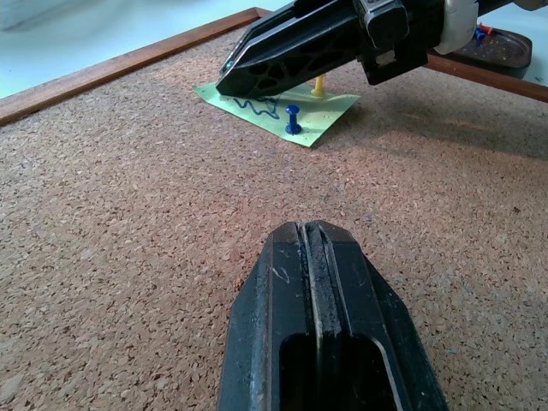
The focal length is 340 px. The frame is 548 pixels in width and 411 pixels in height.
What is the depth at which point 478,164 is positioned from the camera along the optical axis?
0.152 meters

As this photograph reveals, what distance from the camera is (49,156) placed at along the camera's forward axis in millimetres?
138

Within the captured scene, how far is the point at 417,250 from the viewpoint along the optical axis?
11.6cm

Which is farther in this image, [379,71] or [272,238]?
[379,71]

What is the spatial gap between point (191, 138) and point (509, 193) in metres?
0.140

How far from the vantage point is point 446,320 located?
0.098m

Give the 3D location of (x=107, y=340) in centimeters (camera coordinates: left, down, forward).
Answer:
(4.4, 3.4, 8.8)

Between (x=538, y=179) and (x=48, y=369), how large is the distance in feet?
0.632

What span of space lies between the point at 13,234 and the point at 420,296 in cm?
13.3

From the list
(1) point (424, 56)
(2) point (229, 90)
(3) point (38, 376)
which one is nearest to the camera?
(3) point (38, 376)

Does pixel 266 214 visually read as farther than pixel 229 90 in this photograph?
No

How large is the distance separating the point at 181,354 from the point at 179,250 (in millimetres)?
34

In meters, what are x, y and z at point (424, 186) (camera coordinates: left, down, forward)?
(-0.063, -0.010, 0.139)

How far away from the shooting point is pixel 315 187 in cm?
13.5

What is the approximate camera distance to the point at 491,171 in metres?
0.149

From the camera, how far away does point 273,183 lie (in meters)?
0.135

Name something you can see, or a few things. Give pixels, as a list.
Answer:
- yellow pushpin [318, 83]

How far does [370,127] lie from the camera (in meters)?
0.169
